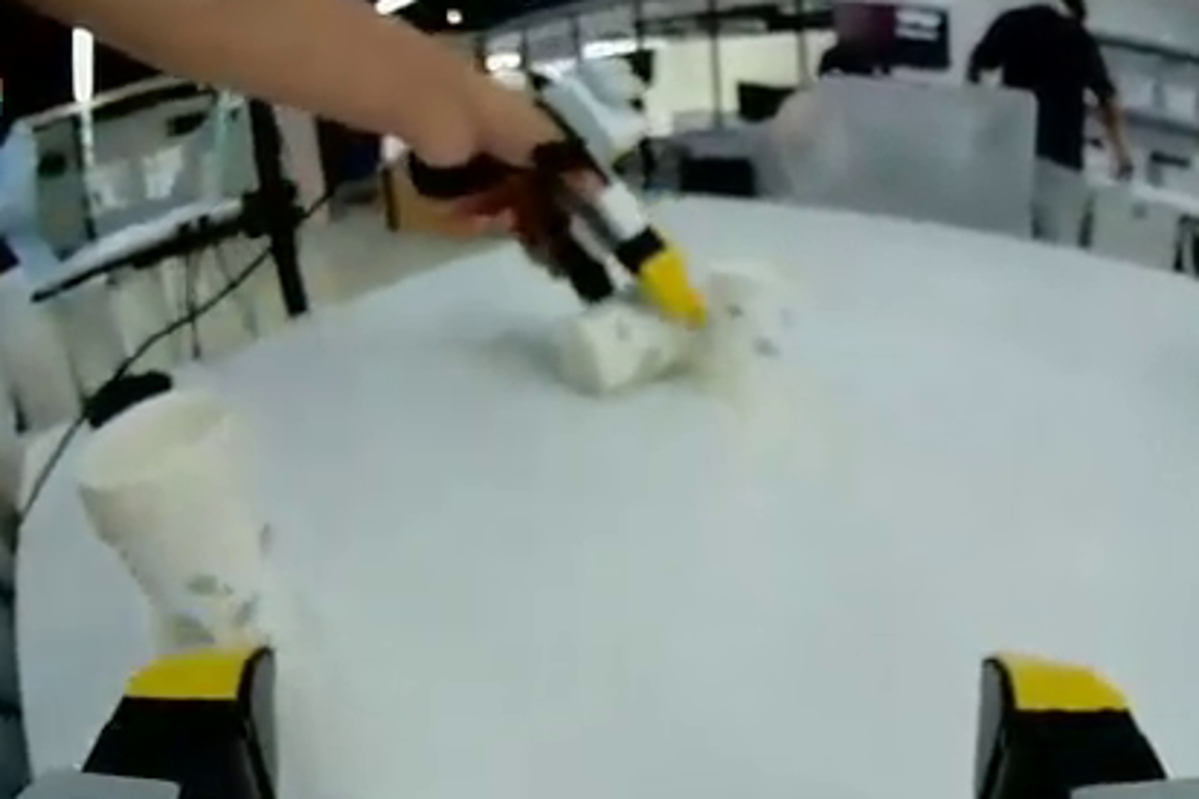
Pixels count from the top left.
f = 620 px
physical length of the paper cup located at (x=619, y=344): 3 in
the paper cup located at (x=619, y=344) grasp width: 2 in
the paper cup located at (x=619, y=344) range from camera: 15 in
